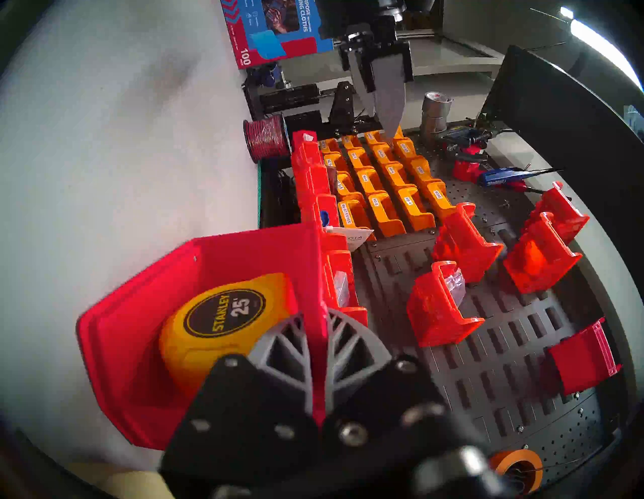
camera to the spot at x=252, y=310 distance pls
about 127mm
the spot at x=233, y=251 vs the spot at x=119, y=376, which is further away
the spot at x=233, y=251
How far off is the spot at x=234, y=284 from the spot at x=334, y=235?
about 272mm
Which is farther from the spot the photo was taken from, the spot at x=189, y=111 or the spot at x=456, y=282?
the spot at x=456, y=282
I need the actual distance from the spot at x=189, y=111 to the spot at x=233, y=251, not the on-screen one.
about 176mm
